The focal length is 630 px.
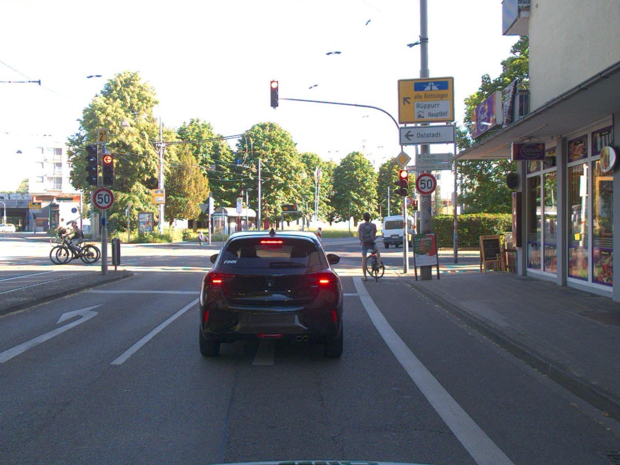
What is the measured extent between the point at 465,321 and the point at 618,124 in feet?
14.2

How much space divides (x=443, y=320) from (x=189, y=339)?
4209mm

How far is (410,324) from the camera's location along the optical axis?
9924 mm

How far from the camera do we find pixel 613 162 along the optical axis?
10.9 meters

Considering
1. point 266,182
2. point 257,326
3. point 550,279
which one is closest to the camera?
point 257,326

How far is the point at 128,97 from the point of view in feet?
189

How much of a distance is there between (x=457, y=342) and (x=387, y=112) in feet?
43.8

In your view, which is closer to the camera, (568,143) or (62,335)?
(62,335)

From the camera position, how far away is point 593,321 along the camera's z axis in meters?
8.91

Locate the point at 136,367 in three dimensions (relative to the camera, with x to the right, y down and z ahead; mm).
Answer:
(-1857, 1382, 6685)

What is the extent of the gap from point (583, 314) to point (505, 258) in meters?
10.3

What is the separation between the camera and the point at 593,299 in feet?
36.7

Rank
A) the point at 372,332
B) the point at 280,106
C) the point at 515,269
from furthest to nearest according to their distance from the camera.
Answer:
1. the point at 280,106
2. the point at 515,269
3. the point at 372,332

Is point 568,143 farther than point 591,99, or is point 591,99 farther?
point 568,143

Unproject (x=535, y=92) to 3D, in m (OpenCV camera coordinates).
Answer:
(5.55, -3.29, 15.52)

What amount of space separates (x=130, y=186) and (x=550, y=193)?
51783 millimetres

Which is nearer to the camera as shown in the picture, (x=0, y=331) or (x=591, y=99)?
(x=0, y=331)

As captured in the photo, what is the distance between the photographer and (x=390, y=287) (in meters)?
15.9

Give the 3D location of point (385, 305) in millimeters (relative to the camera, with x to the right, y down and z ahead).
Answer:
(1483, 1362, 12282)

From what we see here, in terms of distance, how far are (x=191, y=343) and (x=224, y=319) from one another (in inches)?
55.6

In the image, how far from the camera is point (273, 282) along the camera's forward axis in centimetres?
673

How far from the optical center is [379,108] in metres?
20.7

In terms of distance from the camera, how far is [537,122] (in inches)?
476
